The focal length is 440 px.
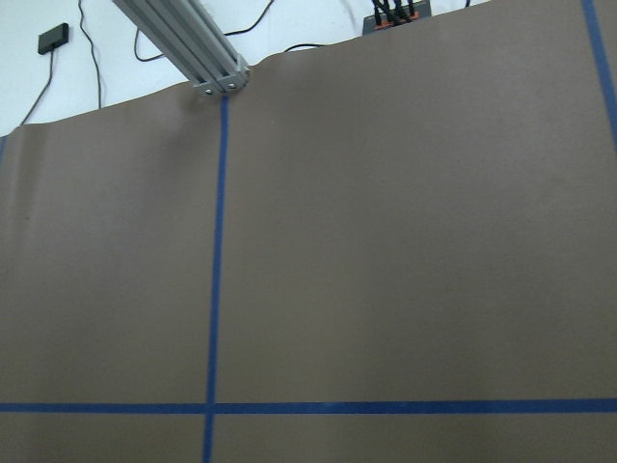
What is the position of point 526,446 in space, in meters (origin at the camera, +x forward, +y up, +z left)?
(0.347, -0.169, -0.171)

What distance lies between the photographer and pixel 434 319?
0.398 m

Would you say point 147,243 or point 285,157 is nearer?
point 285,157

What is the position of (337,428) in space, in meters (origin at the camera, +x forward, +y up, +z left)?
(0.399, -0.178, -0.026)

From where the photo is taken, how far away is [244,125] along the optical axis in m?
0.536

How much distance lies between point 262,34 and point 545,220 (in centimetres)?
52.5

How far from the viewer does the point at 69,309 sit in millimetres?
547

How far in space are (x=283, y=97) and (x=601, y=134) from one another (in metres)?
0.326

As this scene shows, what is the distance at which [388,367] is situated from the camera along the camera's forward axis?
1.310 feet

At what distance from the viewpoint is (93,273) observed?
0.550 metres

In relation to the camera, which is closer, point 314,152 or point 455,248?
point 455,248

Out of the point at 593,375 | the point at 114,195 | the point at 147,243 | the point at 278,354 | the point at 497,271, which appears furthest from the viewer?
the point at 114,195

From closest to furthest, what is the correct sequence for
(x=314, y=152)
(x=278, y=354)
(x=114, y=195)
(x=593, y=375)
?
(x=593, y=375), (x=278, y=354), (x=314, y=152), (x=114, y=195)

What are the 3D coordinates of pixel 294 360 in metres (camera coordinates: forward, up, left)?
(0.431, -0.126, 0.014)

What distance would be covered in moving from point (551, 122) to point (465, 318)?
201mm

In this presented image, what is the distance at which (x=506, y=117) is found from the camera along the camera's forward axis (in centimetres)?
42.9

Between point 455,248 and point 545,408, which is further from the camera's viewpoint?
point 455,248

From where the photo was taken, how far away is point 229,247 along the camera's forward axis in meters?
0.494

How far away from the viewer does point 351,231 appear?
450 millimetres

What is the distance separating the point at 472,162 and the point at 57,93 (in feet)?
2.609

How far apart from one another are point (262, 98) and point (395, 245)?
247 mm

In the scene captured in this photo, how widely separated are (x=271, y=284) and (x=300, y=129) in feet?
0.584

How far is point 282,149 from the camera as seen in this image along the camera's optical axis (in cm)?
50.6
